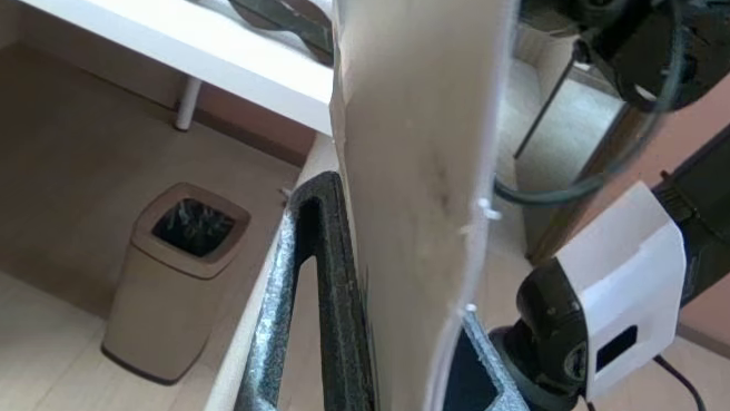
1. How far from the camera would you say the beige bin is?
Approximately 1.175 m.
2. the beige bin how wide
Approximately 0.168 m.
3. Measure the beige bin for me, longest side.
Approximately 0.350 m.
